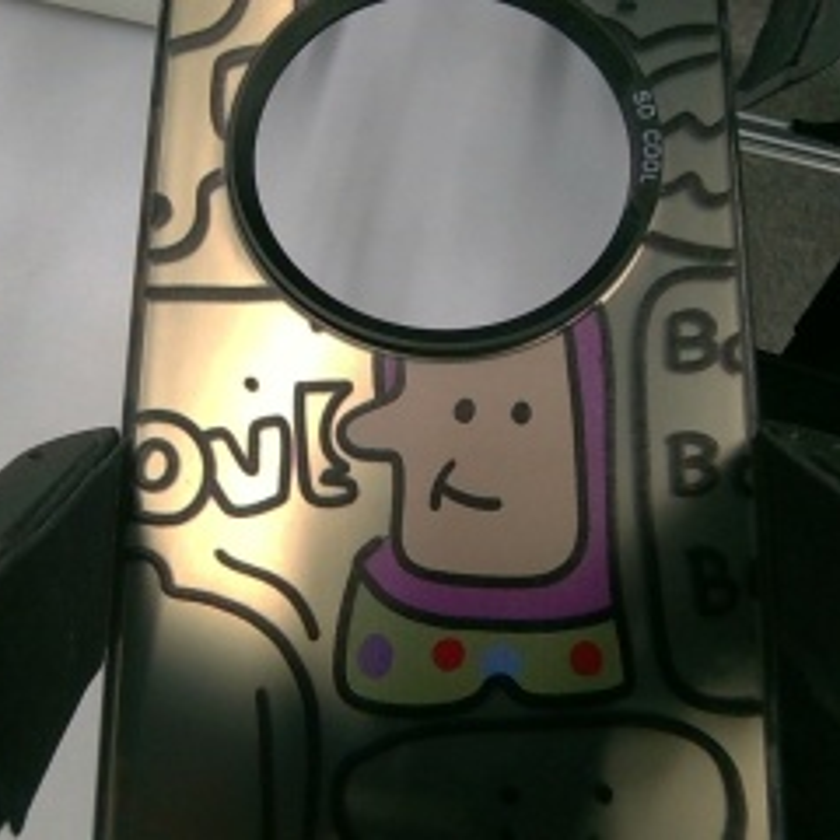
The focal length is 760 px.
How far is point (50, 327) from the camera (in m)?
0.21
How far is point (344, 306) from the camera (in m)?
0.09
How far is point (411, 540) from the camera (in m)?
0.08
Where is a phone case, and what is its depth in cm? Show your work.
Location: (439, 628)
Opposite edges: (127, 419), (750, 419)
Size in pixels = 750 - 127 = 623 px
Physical size ≈ 7.1 cm
Depth = focal length * physical size / size in pixels = 760 * 7.1 / 623 = 8.7 cm
